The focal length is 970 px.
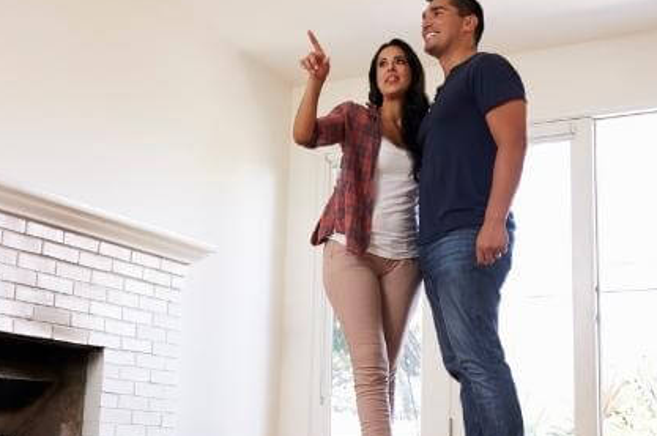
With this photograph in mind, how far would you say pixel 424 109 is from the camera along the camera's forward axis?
267 cm

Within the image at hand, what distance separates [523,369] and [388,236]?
282 centimetres

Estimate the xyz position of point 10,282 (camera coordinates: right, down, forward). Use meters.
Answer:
(-1.18, 0.25, 3.77)

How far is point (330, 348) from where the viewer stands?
559 centimetres

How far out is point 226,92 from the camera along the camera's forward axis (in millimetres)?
5428

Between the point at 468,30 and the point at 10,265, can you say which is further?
the point at 10,265

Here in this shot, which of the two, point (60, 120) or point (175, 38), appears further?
point (175, 38)

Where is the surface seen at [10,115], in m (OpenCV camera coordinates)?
(-1.27, -0.41, 4.07)

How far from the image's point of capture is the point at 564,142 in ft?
17.3

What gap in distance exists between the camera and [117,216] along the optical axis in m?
4.21

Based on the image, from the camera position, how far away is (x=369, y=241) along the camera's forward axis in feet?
8.27

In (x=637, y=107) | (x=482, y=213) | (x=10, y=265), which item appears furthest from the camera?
(x=637, y=107)

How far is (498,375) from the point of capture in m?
2.24

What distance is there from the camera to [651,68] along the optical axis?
5065 mm

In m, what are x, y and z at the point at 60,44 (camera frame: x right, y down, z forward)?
(-1.15, -0.75, 4.36)

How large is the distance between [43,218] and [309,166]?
2218mm

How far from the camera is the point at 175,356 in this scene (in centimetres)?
472

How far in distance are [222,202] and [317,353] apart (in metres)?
1.04

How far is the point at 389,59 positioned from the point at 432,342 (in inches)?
114

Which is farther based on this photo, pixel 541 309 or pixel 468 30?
pixel 541 309

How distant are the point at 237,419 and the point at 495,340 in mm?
3216

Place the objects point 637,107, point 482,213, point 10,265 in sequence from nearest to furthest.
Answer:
1. point 482,213
2. point 10,265
3. point 637,107

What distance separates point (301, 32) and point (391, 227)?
117 inches
